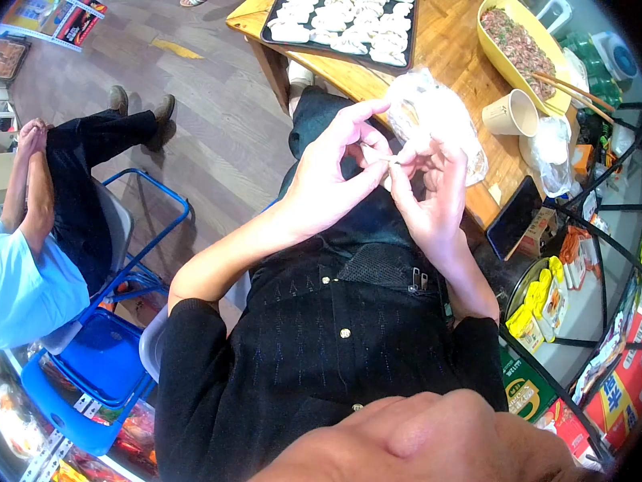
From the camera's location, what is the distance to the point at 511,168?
0.34m

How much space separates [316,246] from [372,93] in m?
0.27

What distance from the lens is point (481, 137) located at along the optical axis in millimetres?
326

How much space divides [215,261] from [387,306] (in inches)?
8.63

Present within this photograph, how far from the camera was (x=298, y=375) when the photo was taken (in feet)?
0.70

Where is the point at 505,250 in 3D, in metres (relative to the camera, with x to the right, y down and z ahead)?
(0.348, 0.016, 0.368)

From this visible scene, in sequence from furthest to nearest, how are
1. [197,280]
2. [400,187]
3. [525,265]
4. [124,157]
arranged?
[124,157] → [525,265] → [197,280] → [400,187]

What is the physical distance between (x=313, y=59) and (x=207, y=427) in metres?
0.47

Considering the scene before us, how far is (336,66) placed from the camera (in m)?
0.30

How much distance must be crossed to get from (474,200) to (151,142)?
3.966 feet

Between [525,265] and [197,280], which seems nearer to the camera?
[197,280]

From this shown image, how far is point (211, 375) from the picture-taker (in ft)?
0.66

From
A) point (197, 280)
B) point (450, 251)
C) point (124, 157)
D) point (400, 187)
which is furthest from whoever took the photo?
point (124, 157)

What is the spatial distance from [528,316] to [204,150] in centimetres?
145.8

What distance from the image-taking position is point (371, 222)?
38.9 centimetres

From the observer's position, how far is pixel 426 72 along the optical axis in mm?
284

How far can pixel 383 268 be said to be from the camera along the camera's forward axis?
352mm

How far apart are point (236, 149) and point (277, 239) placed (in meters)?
0.83

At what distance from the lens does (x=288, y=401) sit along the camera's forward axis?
18.7cm

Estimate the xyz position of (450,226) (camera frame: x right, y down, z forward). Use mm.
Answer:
(123, -14, 211)

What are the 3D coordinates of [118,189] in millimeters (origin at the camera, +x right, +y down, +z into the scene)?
(-1011, -270, 913)
